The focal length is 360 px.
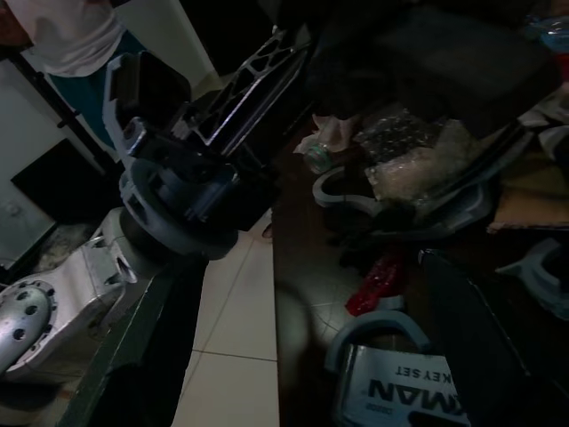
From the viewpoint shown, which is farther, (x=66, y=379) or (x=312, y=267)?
(x=312, y=267)

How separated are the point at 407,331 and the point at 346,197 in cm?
14.0

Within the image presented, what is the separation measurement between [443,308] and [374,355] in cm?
12.1

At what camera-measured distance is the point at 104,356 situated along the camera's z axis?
0.067 meters

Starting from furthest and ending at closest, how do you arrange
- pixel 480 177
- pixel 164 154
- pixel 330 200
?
pixel 330 200, pixel 480 177, pixel 164 154

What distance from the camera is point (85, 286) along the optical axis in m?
0.186

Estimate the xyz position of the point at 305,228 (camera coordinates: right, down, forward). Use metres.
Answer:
(0.019, 0.018, 0.331)

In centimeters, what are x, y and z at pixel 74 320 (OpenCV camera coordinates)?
(-10.7, 5.7, 18.1)

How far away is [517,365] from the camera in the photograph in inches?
2.51

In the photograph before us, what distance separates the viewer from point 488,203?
9.21 inches

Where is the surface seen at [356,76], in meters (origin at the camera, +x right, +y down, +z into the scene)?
(0.024, -0.043, 0.118)

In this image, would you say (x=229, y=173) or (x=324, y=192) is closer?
(x=229, y=173)

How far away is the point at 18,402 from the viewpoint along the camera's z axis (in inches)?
7.27

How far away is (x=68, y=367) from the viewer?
0.630ft

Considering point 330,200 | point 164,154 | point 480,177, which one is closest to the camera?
point 164,154

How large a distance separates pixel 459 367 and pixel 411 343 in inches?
4.99

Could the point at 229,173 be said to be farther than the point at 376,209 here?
No

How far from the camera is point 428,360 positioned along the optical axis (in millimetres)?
185

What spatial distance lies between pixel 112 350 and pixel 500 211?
225mm

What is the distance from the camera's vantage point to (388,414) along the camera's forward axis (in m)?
0.177

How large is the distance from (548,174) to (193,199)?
0.212 m

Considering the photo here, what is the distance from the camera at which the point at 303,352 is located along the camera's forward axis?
234 mm

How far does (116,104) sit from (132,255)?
0.075 m
